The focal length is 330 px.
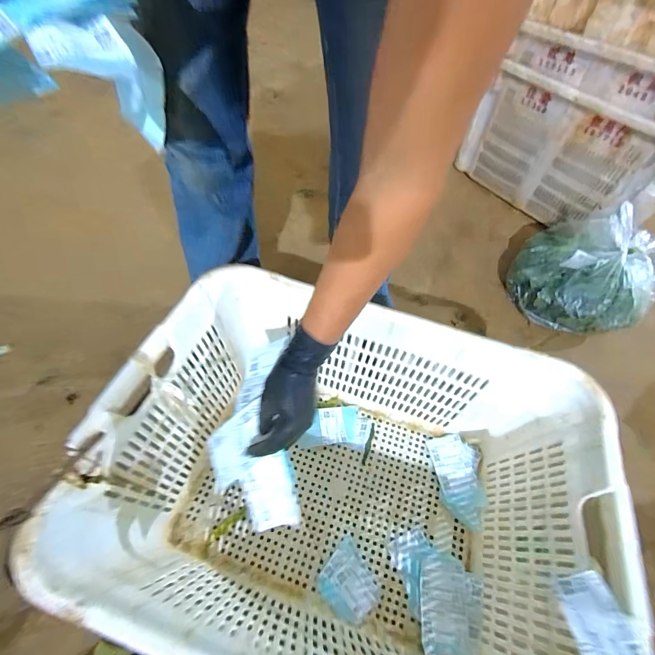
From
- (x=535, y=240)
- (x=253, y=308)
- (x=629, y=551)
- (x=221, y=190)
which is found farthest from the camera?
(x=535, y=240)

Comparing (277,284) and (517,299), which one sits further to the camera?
(517,299)

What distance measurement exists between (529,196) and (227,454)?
1.179m

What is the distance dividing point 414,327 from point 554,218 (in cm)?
90.0

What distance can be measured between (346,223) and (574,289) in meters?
0.780

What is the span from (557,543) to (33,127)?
2030 millimetres

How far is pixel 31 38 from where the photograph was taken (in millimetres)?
263

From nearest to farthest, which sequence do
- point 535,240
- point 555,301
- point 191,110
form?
point 191,110 → point 555,301 → point 535,240

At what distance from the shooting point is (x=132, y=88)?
0.425 m

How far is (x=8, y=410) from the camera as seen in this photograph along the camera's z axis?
668mm

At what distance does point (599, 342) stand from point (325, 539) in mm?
901

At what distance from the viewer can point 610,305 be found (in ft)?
2.581

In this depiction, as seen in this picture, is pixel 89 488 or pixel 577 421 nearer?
pixel 89 488

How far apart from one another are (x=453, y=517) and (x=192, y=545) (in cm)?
46.3

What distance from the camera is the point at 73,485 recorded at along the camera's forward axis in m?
0.360

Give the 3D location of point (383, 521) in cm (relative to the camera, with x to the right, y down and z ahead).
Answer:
(10.1, 34.9, 59.9)

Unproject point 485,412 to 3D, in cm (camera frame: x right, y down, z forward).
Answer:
(28.0, 15.1, 59.1)

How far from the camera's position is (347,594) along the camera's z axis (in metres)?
0.537

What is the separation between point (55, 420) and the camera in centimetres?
68.2

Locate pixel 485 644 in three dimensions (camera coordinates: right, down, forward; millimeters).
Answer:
(229, 459, 482)

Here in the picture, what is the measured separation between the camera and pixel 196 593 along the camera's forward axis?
416mm

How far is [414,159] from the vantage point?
0.231 meters

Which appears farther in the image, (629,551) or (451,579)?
(451,579)
